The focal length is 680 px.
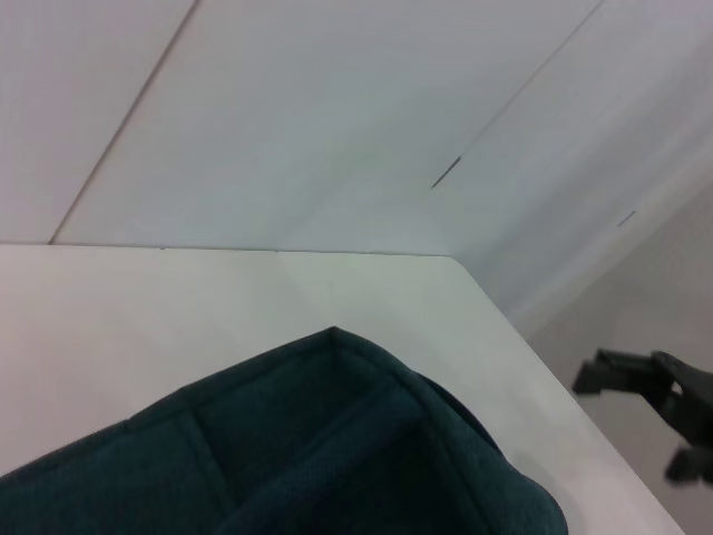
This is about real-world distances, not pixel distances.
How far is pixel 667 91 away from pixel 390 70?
52.0cm

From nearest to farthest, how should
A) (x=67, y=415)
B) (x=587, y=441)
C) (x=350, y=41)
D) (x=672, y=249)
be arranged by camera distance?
1. (x=67, y=415)
2. (x=350, y=41)
3. (x=587, y=441)
4. (x=672, y=249)

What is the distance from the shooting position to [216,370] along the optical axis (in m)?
0.48

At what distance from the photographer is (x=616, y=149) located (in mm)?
928

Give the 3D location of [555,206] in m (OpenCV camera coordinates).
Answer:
(0.296, -0.092, 0.981)

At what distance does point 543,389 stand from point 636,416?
82.9 cm

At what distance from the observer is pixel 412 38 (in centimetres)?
48.5

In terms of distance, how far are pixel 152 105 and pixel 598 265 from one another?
1.25 metres

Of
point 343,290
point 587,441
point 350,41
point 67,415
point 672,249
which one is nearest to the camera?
point 67,415

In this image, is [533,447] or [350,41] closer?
[350,41]

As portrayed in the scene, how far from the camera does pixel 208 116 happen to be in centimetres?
43.4

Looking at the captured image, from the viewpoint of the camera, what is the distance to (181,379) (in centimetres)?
44.9

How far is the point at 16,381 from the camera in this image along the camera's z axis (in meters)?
0.37

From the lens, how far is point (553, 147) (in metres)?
0.80

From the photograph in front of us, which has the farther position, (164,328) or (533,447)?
(533,447)

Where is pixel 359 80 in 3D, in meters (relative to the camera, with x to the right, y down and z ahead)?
(0.007, -0.137, 0.490)

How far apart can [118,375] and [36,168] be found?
0.428 feet

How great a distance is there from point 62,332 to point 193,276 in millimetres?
135

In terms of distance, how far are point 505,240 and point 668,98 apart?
10.86 inches

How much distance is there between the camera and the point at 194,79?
1.317ft

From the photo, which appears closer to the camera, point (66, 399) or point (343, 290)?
point (66, 399)

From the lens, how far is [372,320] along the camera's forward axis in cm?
67.3

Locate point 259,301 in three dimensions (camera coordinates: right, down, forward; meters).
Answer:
(-0.076, 0.026, 0.568)
